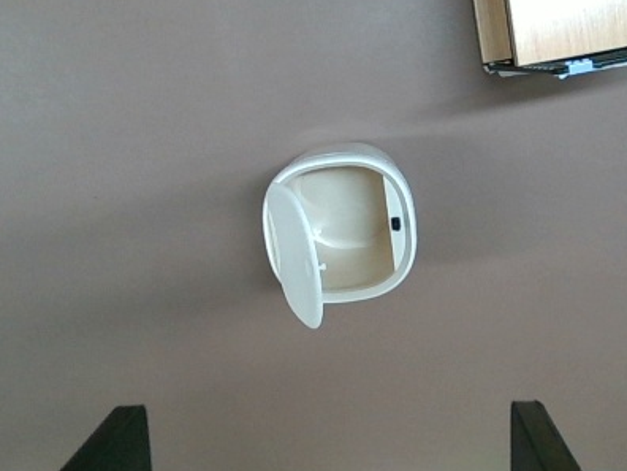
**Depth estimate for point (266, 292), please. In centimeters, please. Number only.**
70.9

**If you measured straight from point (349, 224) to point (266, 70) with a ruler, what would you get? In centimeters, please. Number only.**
18.5

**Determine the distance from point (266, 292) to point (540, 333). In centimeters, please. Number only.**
31.8

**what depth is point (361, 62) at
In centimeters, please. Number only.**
62.9

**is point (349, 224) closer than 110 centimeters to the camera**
Yes

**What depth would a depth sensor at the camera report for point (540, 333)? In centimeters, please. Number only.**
69.1

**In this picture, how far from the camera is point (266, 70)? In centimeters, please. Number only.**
64.1

